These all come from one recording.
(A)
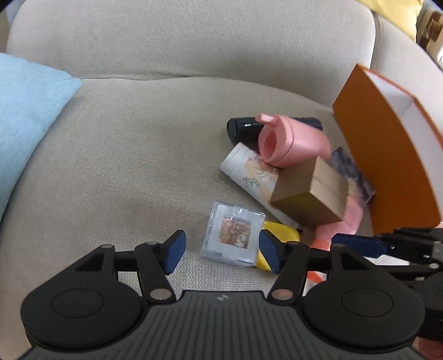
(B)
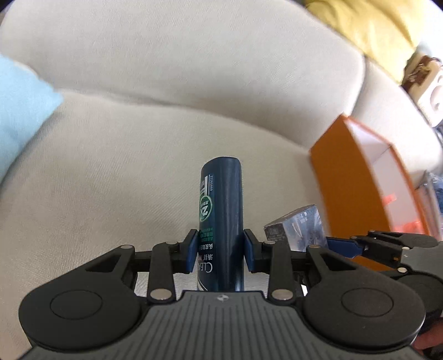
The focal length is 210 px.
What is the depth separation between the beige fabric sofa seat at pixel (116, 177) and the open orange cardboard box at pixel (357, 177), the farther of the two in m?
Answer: approx. 0.04 meters
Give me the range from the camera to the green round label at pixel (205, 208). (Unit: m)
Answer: approx. 0.14 meters
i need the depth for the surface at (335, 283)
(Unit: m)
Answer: approx. 0.06 meters
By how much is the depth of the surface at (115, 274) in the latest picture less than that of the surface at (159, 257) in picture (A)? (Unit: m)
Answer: 0.02 meters
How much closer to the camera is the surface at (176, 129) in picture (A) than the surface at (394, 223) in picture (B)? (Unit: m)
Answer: 0.10 meters
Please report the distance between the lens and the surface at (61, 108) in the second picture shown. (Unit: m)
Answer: approx. 0.27 meters
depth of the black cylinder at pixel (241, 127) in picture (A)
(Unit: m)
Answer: approx. 0.22 meters
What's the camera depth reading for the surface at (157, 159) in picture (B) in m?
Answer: approx. 0.29 meters
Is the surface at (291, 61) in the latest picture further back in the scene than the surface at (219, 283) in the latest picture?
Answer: yes
